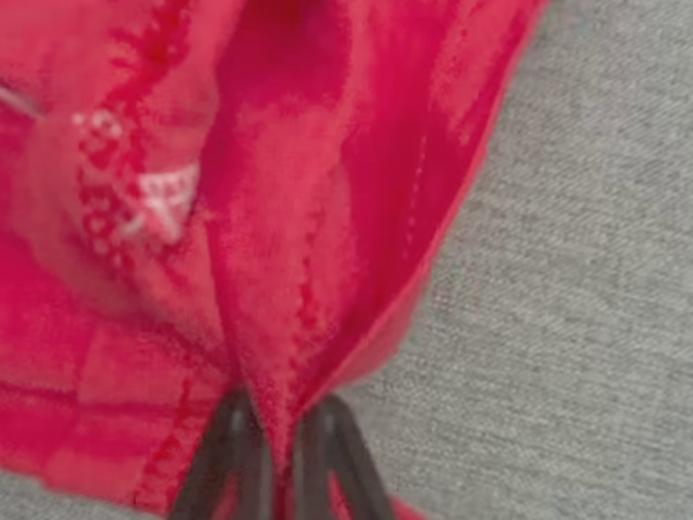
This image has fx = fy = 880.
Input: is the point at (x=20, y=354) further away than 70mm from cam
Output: yes
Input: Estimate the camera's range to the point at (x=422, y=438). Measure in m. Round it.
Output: That's 0.15m.
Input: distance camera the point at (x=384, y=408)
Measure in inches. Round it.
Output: 6in from the camera.
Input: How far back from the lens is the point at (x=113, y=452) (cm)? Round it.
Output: That's 14cm.
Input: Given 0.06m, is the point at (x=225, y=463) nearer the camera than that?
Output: no
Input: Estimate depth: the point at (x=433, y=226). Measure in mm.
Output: 142mm or so.
